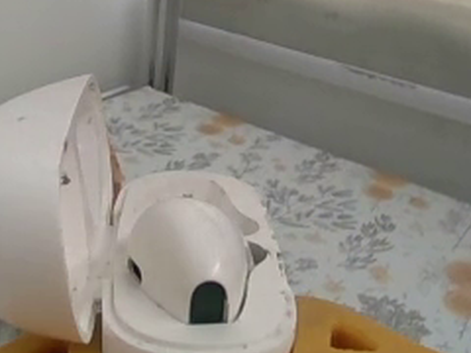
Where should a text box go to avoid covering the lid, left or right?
Right
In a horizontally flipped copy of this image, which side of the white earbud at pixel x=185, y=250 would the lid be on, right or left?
Right
